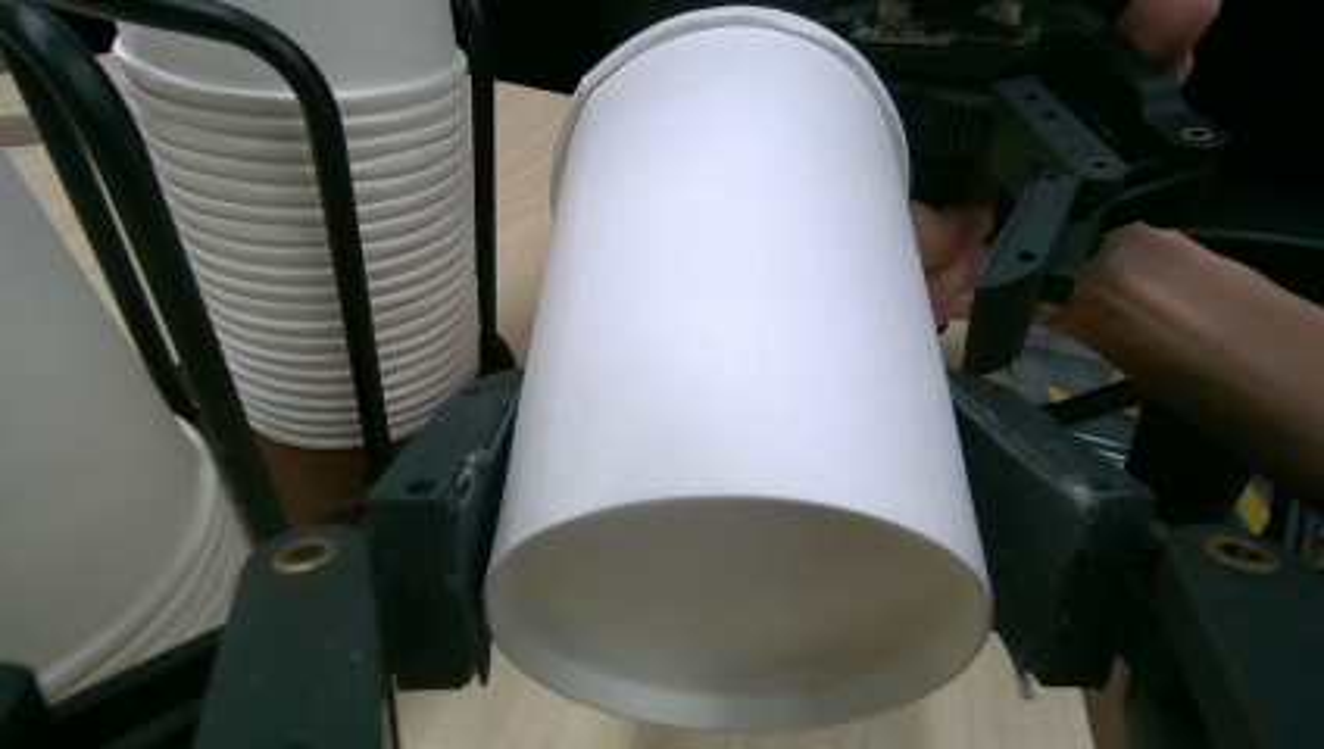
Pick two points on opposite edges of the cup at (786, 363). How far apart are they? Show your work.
Real span ≈ 4.8 cm
Edges: (519, 414), (933, 336)
Span in pixels = √((933 - 519)² + (414 - 336)²) = 421 px
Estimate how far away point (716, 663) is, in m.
0.082
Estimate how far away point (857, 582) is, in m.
0.068
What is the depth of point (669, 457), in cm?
6.0
